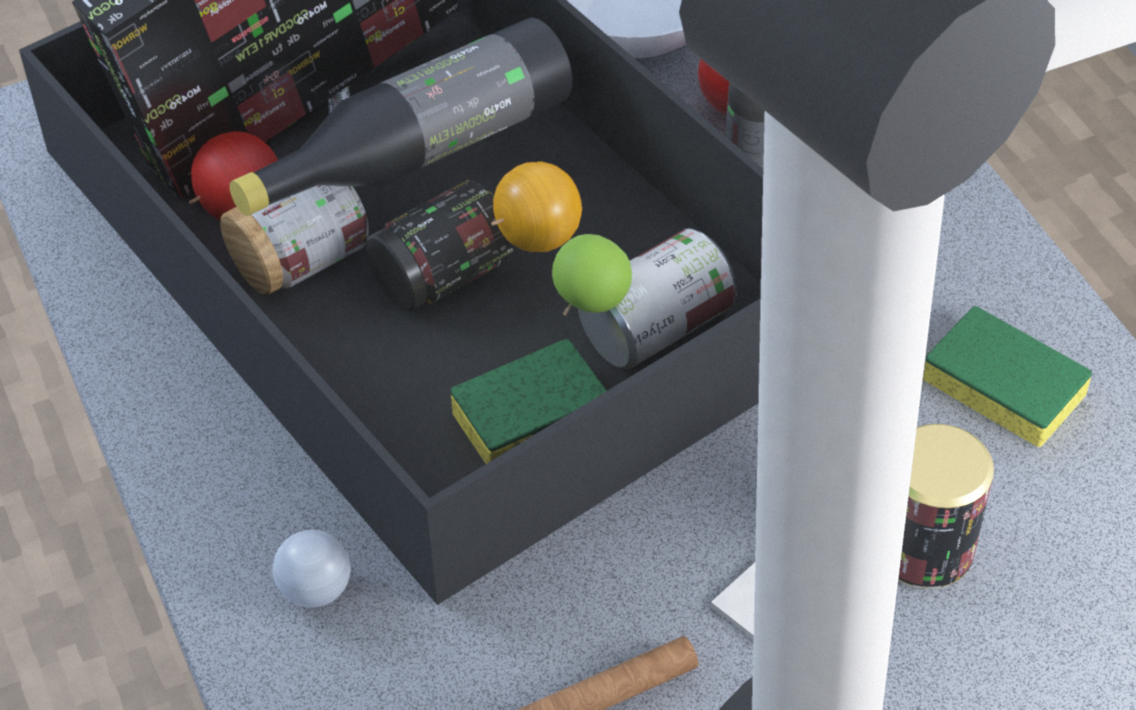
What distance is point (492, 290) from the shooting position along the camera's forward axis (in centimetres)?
176.0

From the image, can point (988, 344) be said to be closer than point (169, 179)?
Yes

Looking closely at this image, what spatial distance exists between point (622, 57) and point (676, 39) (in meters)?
0.128

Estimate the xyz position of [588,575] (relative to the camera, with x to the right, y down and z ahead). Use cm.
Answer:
(1.6, 16.4, 158.1)

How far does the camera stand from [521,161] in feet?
6.090

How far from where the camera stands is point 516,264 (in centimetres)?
177.9

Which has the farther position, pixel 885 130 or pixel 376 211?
pixel 376 211

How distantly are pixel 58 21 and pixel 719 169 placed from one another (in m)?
1.975

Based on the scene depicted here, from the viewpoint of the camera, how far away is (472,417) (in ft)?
5.361

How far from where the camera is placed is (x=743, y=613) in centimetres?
155.1

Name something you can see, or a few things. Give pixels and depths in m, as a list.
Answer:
- sponge [1006,375]: 1.661 m
- jar [437,246]: 1.701 m

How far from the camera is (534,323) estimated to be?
5.697 ft

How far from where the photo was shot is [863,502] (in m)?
1.040

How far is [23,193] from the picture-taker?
1843 mm

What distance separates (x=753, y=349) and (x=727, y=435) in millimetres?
80

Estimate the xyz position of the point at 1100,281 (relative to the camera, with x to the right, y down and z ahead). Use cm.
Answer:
(75.9, -10.4, 303.2)

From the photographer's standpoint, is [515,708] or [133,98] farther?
[133,98]

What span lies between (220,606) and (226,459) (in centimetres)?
13.6
